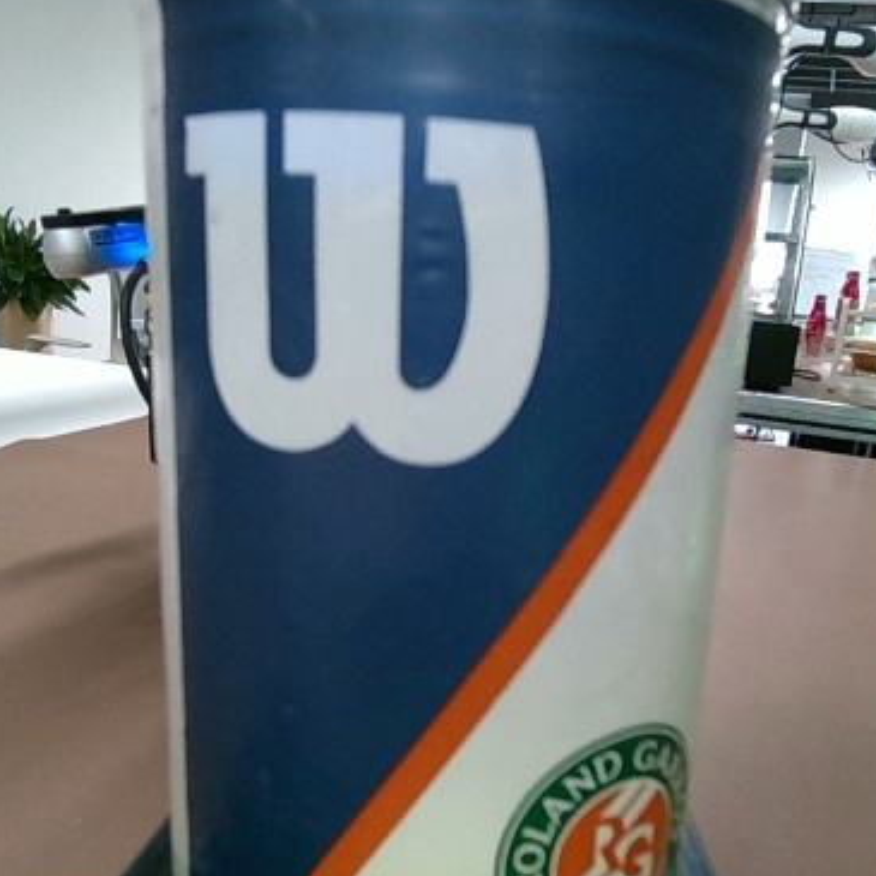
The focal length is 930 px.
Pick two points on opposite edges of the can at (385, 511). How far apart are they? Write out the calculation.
Actual size: about 5.5 cm
Edges: (162, 511), (718, 511)
Size in the image = 718 - 162 = 556 px
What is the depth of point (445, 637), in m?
0.082
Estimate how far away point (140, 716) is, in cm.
36.0
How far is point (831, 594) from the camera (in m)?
0.589
